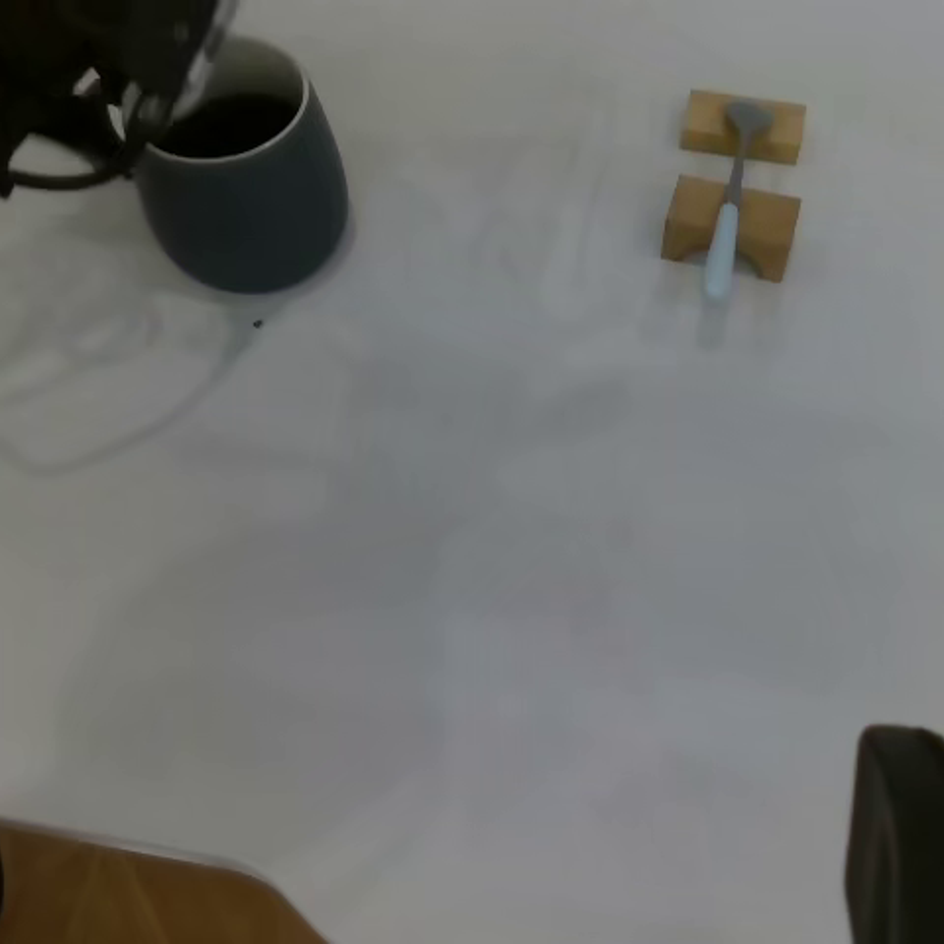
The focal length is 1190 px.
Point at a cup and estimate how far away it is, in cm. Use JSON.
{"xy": [246, 187], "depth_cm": 51.3}
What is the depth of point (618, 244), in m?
0.585
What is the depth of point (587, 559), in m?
0.501
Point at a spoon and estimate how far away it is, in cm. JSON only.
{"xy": [728, 221], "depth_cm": 53.8}
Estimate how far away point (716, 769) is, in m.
0.457
